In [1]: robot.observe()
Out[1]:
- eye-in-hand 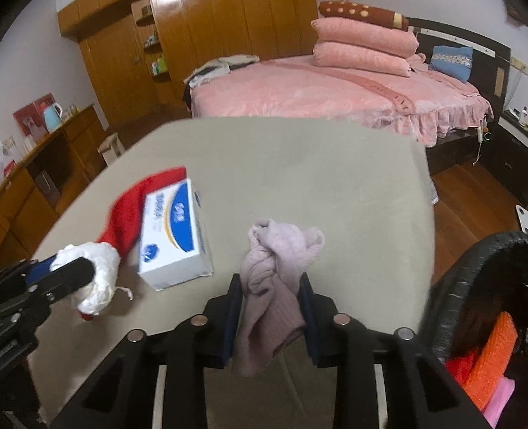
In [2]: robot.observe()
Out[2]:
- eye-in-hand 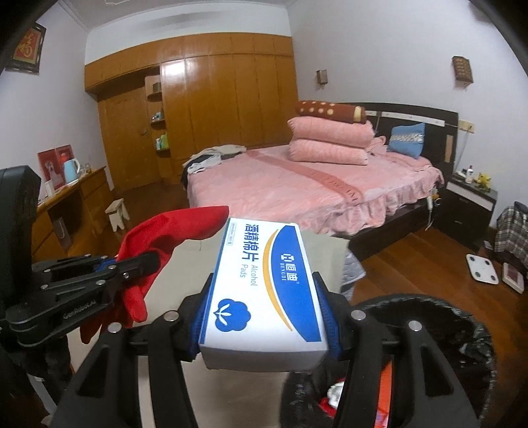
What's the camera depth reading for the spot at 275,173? 1212 millimeters
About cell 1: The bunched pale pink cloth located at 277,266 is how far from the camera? 107 millimeters
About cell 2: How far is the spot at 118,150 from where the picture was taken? 2809 millimeters
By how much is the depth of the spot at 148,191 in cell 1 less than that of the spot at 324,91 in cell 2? 2323 millimeters
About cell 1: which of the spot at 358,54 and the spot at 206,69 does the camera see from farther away the spot at 206,69
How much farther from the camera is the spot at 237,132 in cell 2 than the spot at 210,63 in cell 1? 1690 millimeters
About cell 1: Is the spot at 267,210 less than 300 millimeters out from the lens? yes
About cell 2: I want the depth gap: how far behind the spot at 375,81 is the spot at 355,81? 269 millimeters
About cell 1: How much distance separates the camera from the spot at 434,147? 733 millimeters
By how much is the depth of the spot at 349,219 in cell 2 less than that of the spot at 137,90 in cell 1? 1684 millimeters
